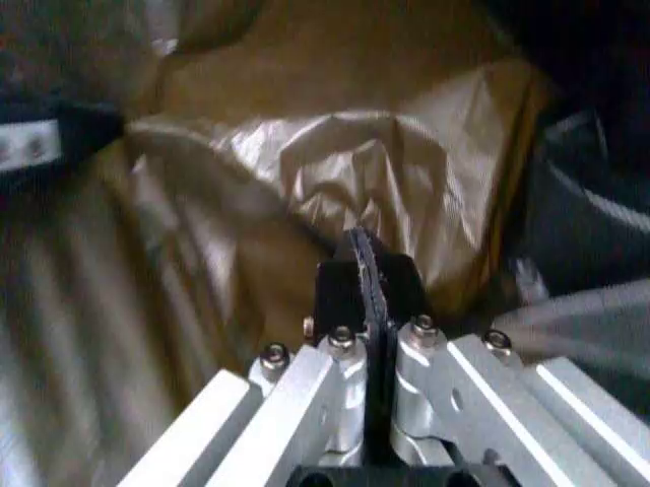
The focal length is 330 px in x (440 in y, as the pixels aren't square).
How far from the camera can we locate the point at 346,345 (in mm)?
90
